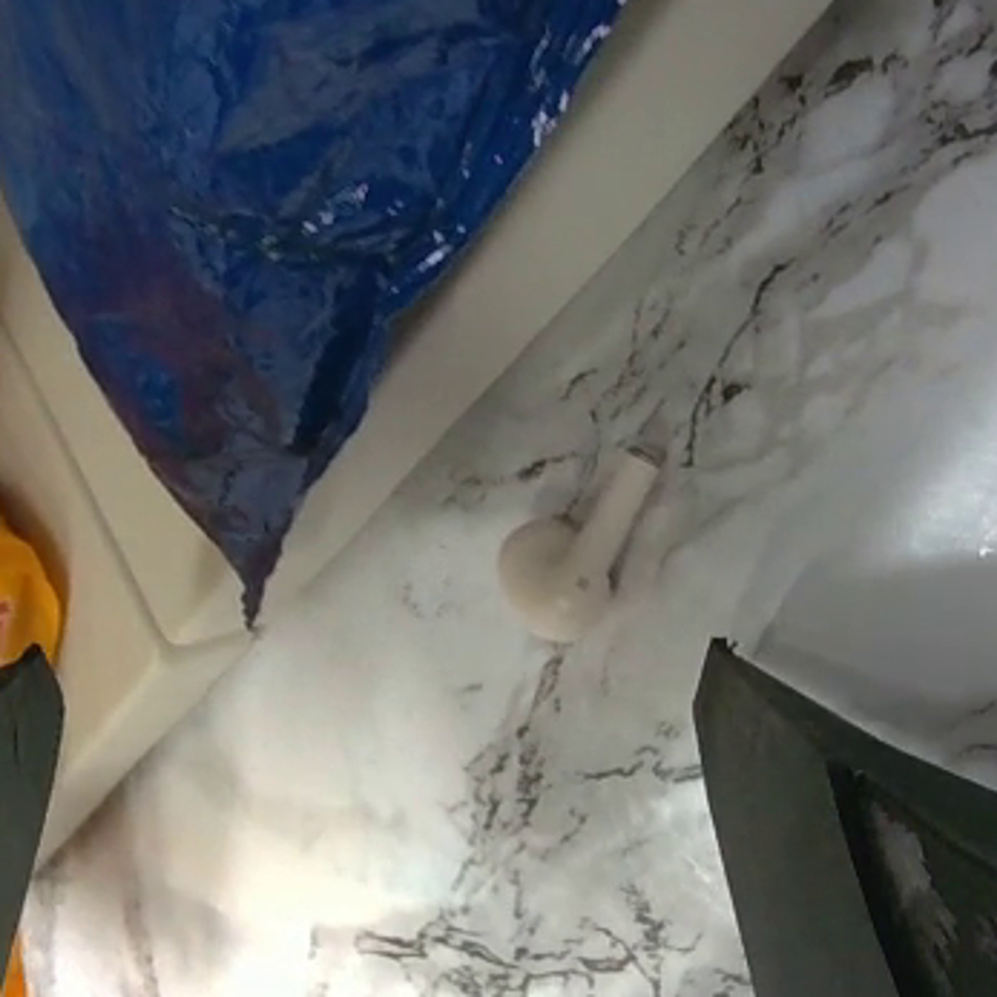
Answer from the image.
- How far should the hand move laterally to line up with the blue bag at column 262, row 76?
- left 0.7cm
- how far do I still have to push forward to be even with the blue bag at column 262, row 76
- 1.2cm
